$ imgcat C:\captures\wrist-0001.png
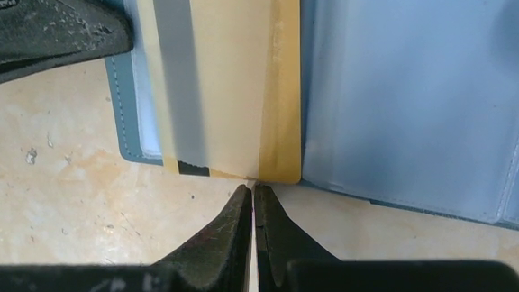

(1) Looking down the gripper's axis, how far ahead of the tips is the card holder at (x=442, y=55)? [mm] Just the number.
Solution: 11
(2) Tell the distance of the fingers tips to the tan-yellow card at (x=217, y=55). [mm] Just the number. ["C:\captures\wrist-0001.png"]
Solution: 53
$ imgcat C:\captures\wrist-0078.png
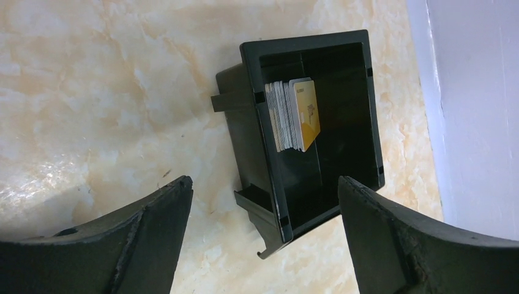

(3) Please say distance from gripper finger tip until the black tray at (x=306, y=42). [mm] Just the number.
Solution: 104
